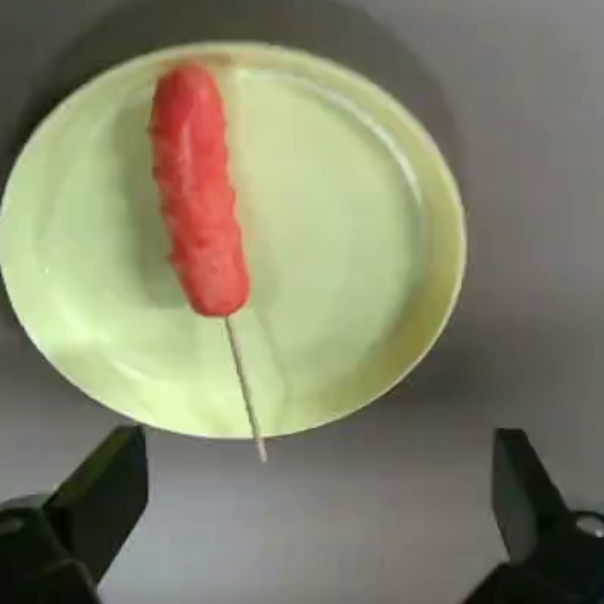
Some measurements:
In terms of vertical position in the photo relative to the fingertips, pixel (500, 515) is further down.
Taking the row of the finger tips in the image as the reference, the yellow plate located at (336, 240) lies above it.
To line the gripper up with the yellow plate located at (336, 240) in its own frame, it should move 0.2 cm to the left and 4.0 cm up.
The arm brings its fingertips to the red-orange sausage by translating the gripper 4.8 cm to the left, 6.4 cm up and 6.3 cm forward.
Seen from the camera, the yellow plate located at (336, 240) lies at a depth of 26.0 cm.
